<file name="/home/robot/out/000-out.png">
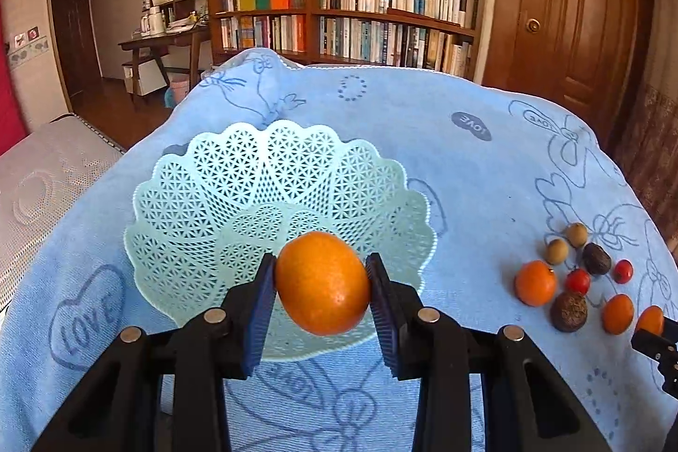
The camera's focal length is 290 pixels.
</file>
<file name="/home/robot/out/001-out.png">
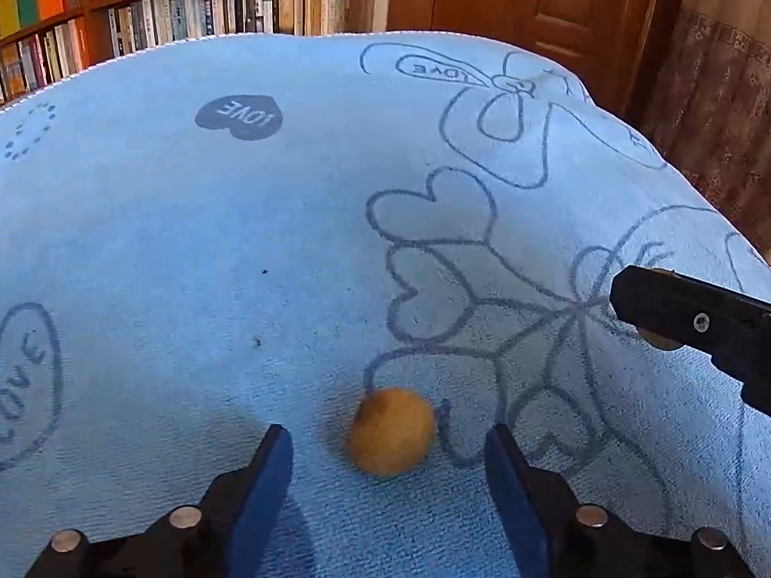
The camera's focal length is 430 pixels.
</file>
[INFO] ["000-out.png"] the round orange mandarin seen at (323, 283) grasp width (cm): 3.5
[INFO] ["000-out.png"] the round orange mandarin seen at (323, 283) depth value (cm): 9.9
